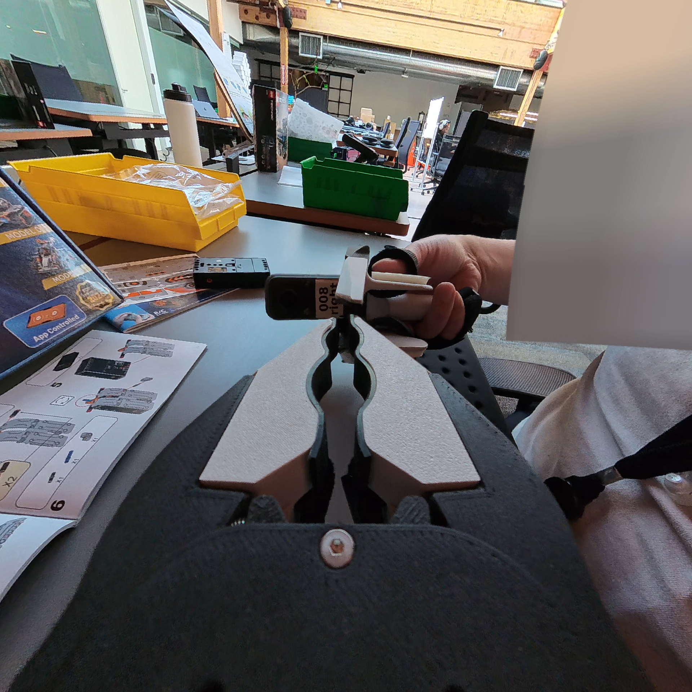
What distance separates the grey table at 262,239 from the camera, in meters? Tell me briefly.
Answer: Somewhere near 0.613 m.
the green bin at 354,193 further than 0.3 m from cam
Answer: Yes
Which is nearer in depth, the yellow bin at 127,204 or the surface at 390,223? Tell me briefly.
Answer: The yellow bin at 127,204, it seems.
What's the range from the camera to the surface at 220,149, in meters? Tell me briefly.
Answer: 4.143 m.
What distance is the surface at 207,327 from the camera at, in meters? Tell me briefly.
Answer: Approximately 0.354 m.
